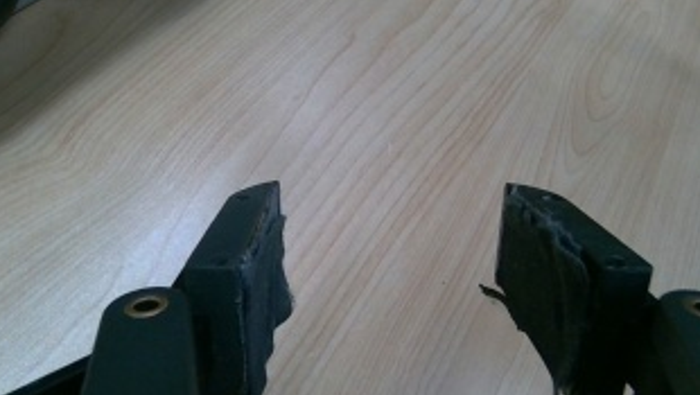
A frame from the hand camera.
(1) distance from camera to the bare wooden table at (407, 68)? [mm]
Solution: About 251 mm.
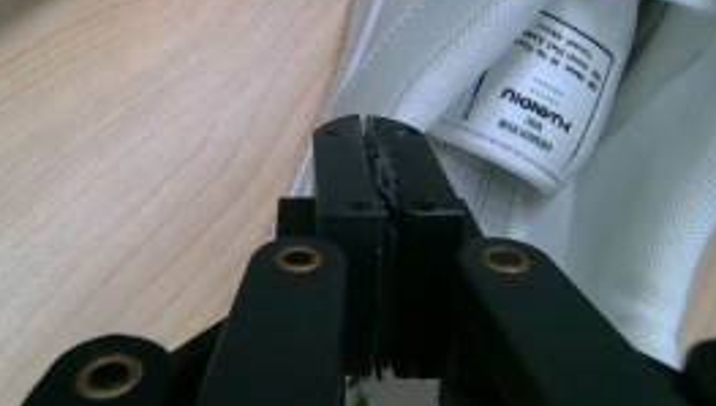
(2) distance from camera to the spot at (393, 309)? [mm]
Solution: About 86 mm.
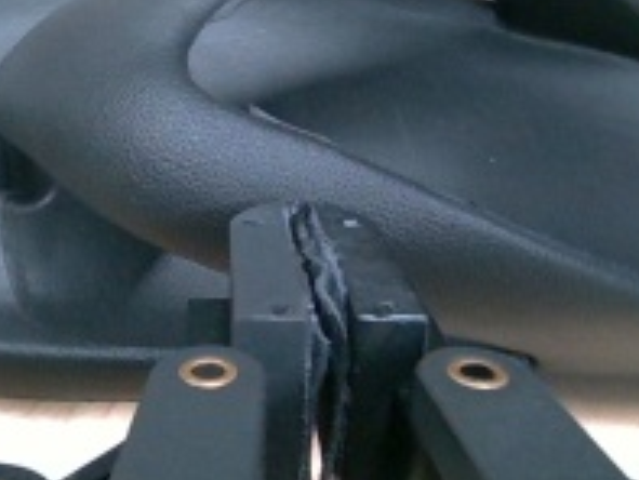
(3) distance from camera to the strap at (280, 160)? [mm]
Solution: About 98 mm.
